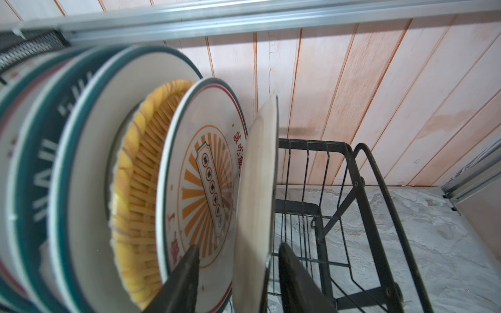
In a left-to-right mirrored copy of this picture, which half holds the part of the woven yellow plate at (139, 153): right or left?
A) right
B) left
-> A
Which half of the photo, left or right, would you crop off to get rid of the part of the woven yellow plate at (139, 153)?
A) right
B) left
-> B
